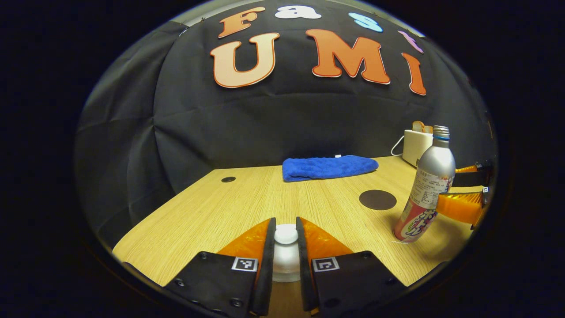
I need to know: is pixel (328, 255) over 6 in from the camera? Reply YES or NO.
NO
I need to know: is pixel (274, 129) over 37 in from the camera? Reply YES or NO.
NO
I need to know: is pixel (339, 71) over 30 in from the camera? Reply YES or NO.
NO
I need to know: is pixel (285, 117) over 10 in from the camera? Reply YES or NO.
YES
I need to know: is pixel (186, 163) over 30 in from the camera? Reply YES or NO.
NO
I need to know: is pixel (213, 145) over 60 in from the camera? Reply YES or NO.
NO
